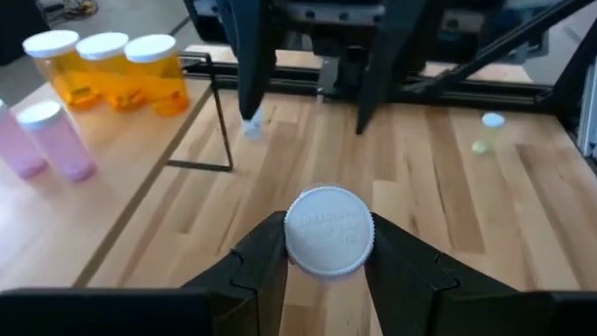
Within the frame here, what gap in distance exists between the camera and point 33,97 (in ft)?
1.16

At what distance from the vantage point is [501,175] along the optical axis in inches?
17.73

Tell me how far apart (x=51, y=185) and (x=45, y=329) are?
28.1 centimetres

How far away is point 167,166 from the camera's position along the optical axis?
0.48m

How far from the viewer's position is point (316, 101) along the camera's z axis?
595 millimetres

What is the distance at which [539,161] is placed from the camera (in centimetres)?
46.8

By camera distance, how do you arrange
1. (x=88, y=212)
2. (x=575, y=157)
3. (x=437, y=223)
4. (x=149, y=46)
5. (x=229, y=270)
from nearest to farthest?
(x=229, y=270) < (x=88, y=212) < (x=149, y=46) < (x=437, y=223) < (x=575, y=157)

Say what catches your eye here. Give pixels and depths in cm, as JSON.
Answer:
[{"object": "white cap", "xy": [328, 231], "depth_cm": 9.3}]

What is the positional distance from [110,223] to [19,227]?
2.59 inches

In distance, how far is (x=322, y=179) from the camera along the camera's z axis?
454 millimetres

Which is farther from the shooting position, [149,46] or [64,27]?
[64,27]

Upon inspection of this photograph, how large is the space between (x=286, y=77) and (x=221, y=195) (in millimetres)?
305

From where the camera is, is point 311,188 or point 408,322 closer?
point 408,322

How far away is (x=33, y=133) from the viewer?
0.735 ft

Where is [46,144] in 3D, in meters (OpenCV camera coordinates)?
(-0.186, -0.018, 0.233)

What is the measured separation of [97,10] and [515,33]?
4.14m

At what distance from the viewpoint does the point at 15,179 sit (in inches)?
10.30

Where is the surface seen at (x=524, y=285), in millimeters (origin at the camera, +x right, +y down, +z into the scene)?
(243, 127, 334)
